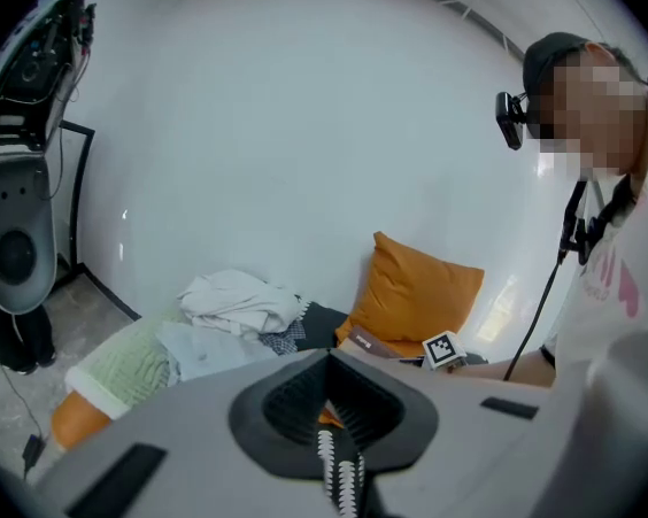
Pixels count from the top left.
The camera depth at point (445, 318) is 51.4 cm.
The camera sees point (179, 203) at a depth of 54.2 cm.
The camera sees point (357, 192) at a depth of 54.9 cm.
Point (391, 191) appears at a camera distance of 54.9 cm.
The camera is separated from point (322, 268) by 59.8 cm.
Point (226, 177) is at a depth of 53.0 cm.
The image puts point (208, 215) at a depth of 55.5 cm.
